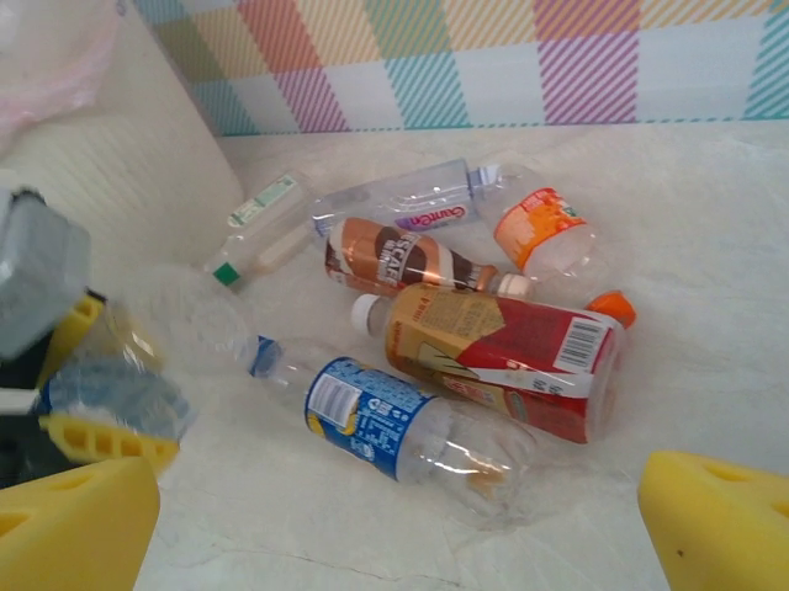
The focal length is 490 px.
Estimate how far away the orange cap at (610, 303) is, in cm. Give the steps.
Real size ≈ 2.8 cm
Edges: (597, 297), (636, 316)
Size in the image = √((636 − 597)² + (316 − 297)²) = 43 px
Distance from the camera = focal length × real size ÷ size in the image = 490 × 2.8 ÷ 43 = 31.9 cm
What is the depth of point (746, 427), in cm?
26.7
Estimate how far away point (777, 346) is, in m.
0.289
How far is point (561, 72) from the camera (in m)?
0.468
